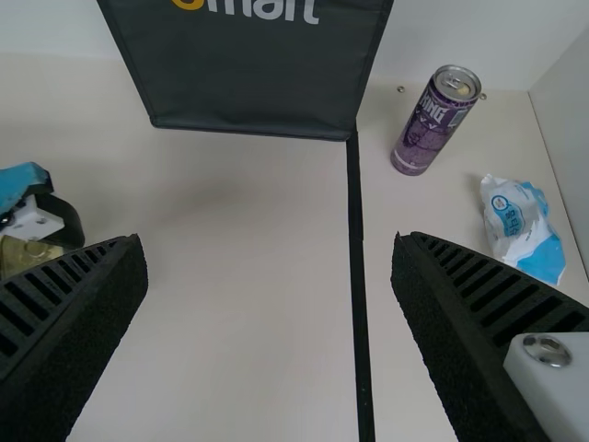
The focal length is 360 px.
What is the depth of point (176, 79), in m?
0.449
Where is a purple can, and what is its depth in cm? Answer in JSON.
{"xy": [431, 126], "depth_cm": 42.7}
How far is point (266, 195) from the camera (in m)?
0.494
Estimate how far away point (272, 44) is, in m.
0.401
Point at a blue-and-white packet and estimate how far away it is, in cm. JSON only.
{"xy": [524, 229], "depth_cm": 43.6}
